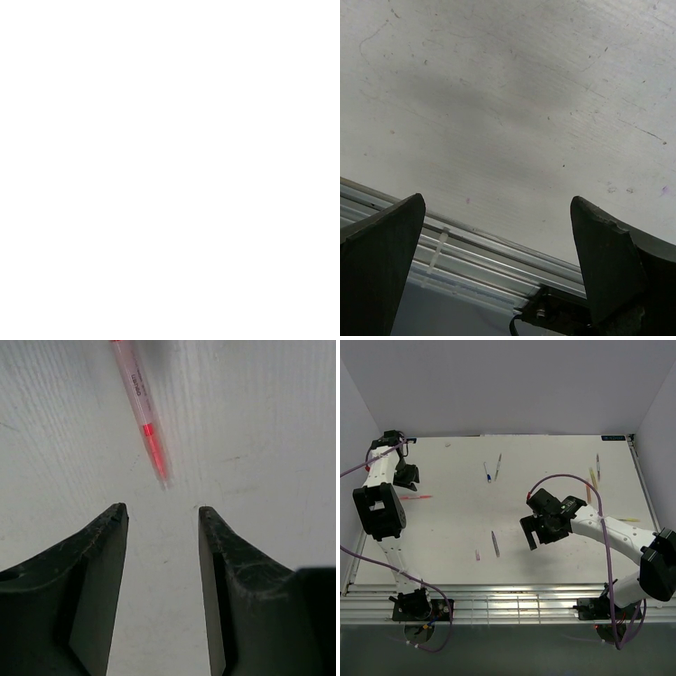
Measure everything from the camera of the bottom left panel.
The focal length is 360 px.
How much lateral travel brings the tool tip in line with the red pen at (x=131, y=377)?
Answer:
1.7 centimeters left
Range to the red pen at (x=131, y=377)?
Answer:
18.0 centimeters
